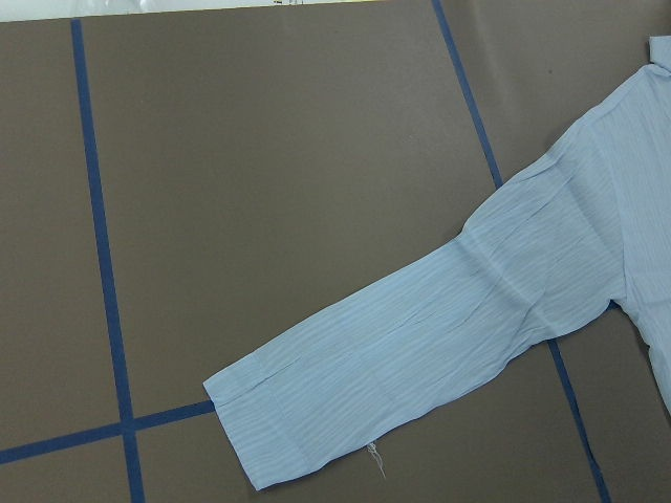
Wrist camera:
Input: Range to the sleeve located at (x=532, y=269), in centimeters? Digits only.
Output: 50.5
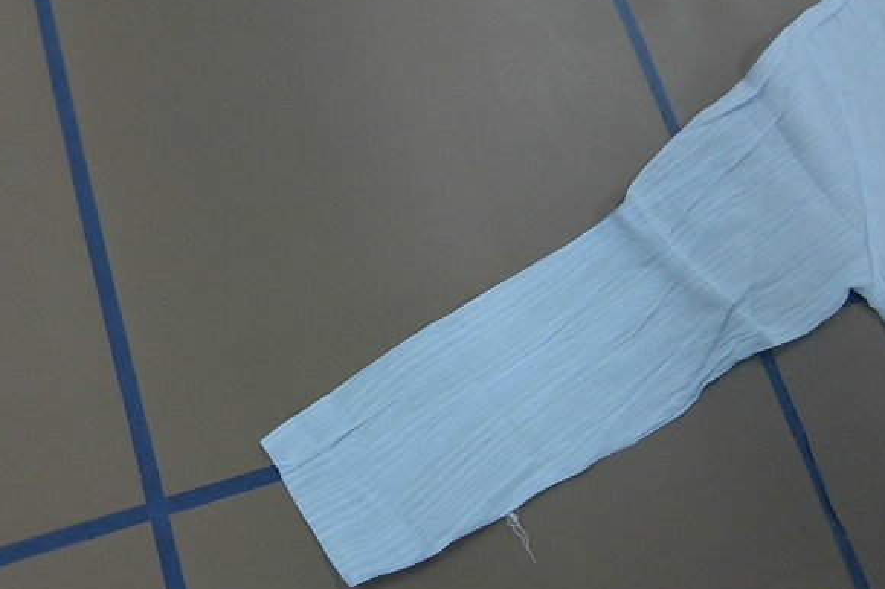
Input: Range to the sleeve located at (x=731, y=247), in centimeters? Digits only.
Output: 49.4
